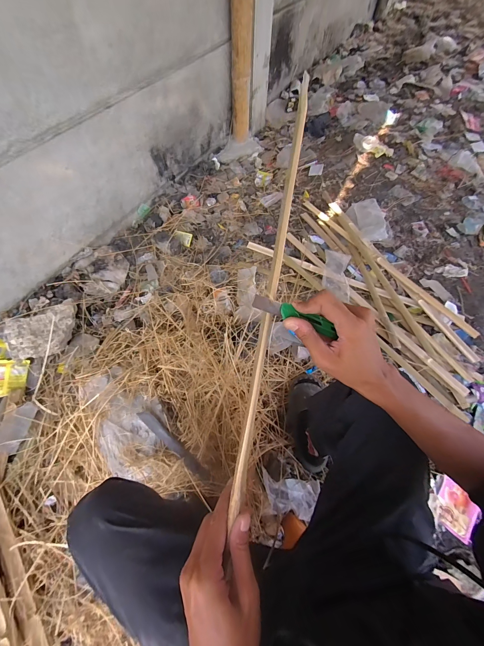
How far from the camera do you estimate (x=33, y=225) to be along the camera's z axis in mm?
910

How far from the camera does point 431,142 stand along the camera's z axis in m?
1.46

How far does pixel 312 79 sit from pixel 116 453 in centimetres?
242.0

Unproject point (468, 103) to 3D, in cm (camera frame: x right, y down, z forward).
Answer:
(136.2, -131.9, 159.1)

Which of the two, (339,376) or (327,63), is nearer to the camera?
(339,376)

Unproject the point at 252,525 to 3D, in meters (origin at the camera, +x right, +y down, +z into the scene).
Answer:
(0.028, 0.537, 0.703)

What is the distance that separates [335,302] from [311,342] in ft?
0.18

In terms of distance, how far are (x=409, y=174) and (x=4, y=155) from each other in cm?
166.5

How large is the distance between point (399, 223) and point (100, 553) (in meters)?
1.48

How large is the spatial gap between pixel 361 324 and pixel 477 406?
2.974 ft

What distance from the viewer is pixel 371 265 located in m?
1.13

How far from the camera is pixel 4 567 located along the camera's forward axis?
0.63 meters

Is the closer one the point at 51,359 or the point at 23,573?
the point at 23,573

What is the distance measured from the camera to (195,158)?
1387mm

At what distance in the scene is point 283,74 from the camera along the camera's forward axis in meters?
1.66

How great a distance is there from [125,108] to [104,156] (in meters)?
0.19

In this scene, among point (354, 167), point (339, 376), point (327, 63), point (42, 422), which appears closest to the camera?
point (339, 376)

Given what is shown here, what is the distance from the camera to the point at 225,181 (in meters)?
1.41

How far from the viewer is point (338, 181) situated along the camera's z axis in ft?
4.51

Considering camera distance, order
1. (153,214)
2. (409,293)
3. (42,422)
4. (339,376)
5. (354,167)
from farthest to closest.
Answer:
(354,167)
(153,214)
(409,293)
(42,422)
(339,376)

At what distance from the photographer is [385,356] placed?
949 millimetres

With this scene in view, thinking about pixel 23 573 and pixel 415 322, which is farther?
pixel 415 322

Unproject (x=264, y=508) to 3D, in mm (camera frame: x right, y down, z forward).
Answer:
(59, 483, 690)
